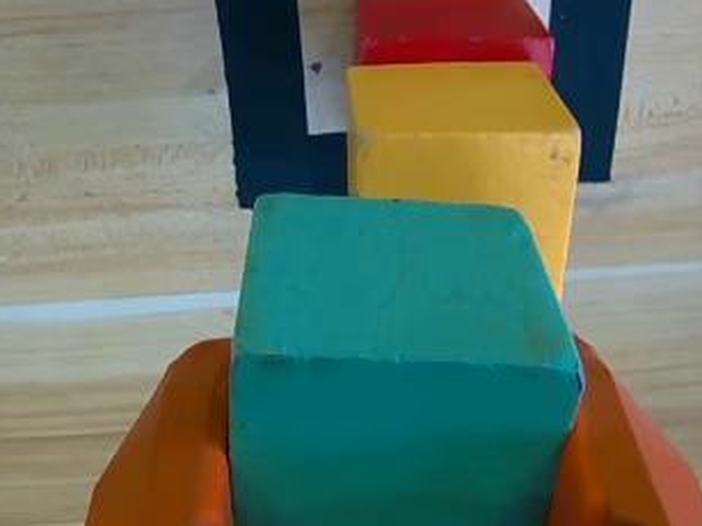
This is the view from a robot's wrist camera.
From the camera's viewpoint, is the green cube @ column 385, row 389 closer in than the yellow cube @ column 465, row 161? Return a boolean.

True

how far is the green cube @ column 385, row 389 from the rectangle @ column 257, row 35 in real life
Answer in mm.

143mm

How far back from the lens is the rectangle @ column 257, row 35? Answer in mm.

226mm

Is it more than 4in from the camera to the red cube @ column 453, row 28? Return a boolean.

True

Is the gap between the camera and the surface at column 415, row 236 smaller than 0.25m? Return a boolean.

True

